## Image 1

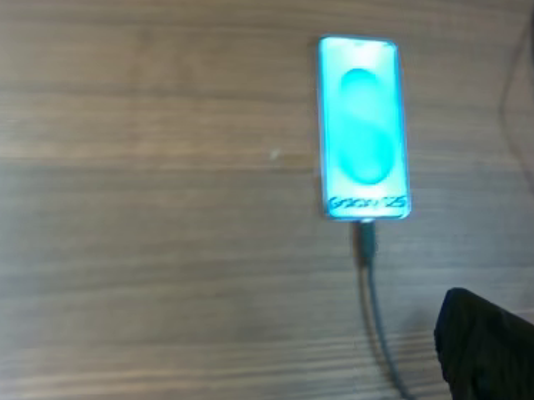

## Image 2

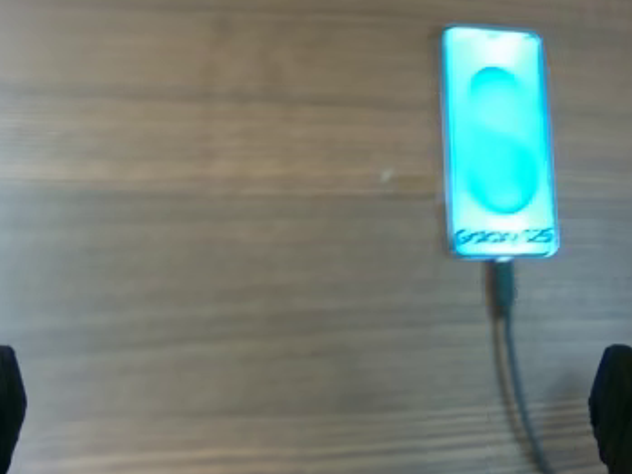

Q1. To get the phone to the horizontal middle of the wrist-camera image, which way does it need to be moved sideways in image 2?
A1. left

